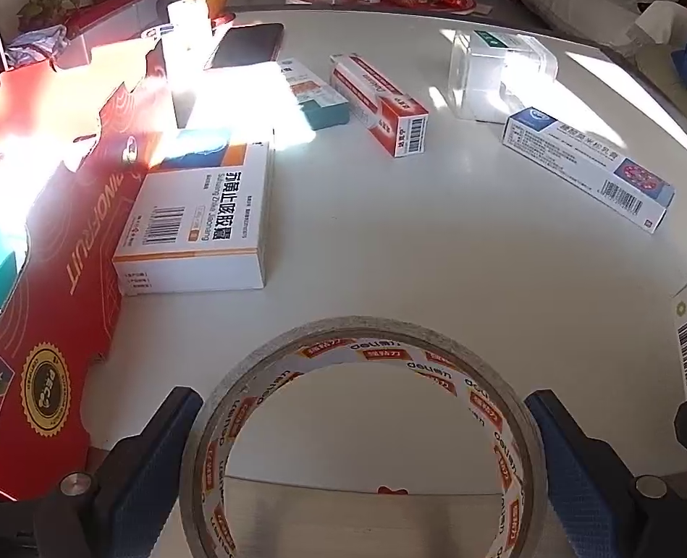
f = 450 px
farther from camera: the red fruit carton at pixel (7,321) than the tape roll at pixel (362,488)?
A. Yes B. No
B.

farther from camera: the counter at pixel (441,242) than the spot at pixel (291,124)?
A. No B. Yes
A.

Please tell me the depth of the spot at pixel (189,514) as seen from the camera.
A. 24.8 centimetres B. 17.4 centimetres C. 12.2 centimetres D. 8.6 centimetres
D.

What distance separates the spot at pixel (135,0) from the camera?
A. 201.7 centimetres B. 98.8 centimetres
A.

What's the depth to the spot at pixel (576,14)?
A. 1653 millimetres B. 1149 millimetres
A.

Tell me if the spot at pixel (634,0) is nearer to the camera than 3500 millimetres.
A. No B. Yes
B.

